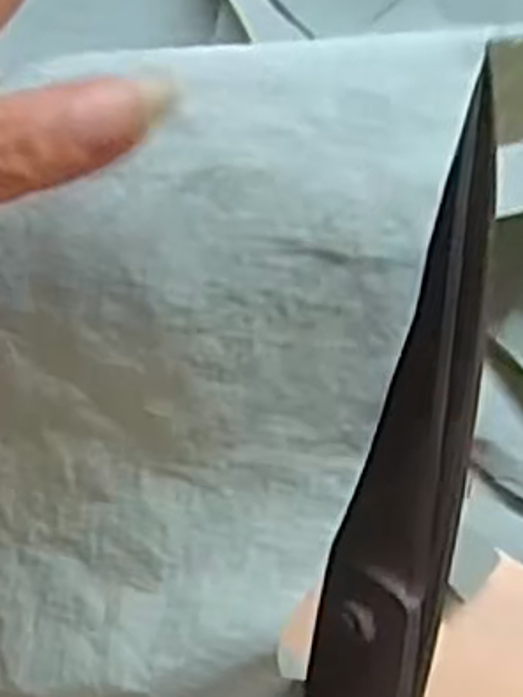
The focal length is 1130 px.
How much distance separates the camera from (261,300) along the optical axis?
21.8 centimetres

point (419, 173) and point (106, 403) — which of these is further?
point (106, 403)

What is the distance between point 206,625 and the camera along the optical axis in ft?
0.725

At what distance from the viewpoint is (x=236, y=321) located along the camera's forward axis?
22.0cm

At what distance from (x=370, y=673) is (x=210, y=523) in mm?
44

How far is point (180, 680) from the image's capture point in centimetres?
22.0

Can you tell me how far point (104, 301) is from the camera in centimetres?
22.4

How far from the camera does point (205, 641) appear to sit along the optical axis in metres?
0.220

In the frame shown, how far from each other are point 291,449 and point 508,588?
181 millimetres

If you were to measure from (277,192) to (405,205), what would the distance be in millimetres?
24

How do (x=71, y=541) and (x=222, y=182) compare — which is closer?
(x=222, y=182)

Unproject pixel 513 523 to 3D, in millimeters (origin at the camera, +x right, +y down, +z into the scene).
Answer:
(84, 59, 387)

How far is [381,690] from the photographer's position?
0.225 metres

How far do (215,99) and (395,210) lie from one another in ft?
0.134

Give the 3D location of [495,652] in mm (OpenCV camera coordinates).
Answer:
(77, 100, 376)

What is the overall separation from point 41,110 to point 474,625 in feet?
0.812

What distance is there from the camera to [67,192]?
222 mm

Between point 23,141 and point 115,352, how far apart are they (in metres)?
0.049

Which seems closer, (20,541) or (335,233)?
(335,233)

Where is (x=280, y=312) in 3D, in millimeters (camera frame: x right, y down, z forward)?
(4, -7, 218)

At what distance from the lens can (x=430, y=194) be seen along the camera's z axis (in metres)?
0.209
